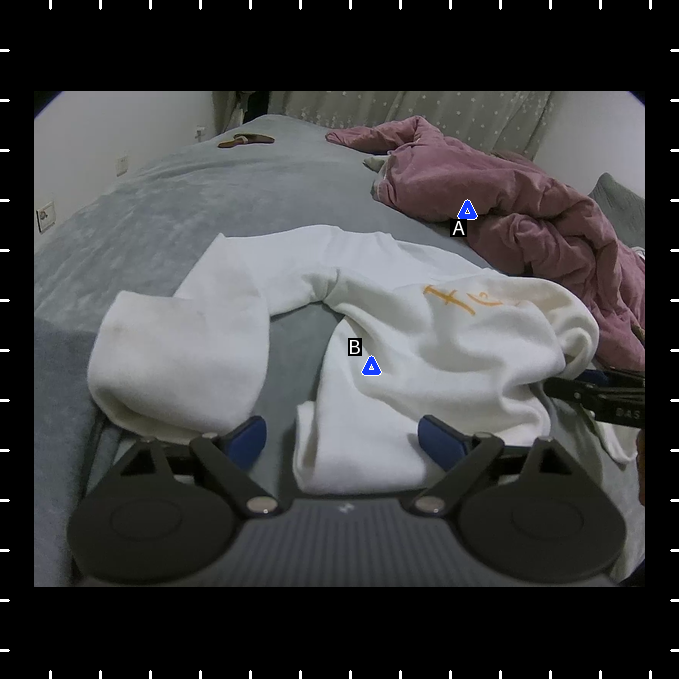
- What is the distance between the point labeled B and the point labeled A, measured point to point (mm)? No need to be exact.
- ~398 millimetres
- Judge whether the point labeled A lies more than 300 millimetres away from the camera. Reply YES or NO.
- YES
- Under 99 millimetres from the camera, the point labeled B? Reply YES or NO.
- NO
